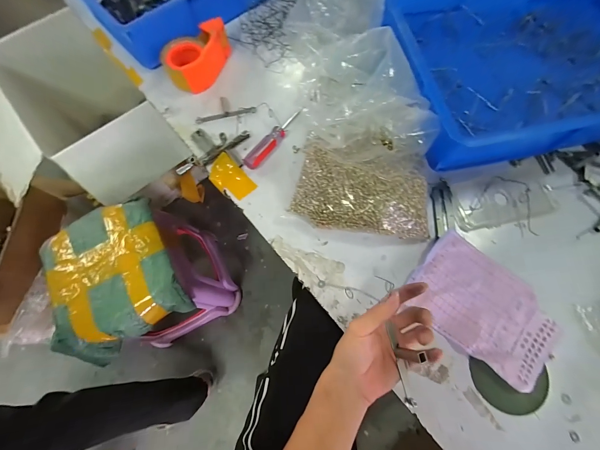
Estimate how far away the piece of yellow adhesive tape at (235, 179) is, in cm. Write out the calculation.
Edge pixels: (214, 161), (246, 196)
True size across the line of sight ~ 8.5 cm
Apparent size = sqrt((246 - 214)**2 + (196 - 161)**2) = 47 px
Focal length ~ 270 px
Distance = focal length * true size / apparent size = 270 * 8.5 / 47 = 48.8 cm
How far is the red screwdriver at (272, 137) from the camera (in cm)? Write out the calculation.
Edge pixels: (300, 113), (246, 166)
True size across the line of sight ~ 13.9 cm
Apparent size = sqrt((300 - 246)**2 + (166 - 113)**2) = 76 px
Distance = focal length * true size / apparent size = 270 * 13.9 / 76 = 49.4 cm
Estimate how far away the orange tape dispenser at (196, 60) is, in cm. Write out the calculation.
Edge pixels: (169, 77), (229, 40)
True size across the line of sight ~ 14.2 cm
Apparent size = sqrt((229 - 169)**2 + (77 - 40)**2) = 70 px
Distance = focal length * true size / apparent size = 270 * 14.2 / 70 = 54.8 cm
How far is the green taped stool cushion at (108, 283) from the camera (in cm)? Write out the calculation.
Edge pixels: (50, 347), (182, 286)
True size across the line of sight ~ 37.7 cm
Apparent size = sqrt((182 - 50)**2 + (347 - 286)**2) = 145 px
Distance = focal length * true size / apparent size = 270 * 37.7 / 145 = 70.2 cm
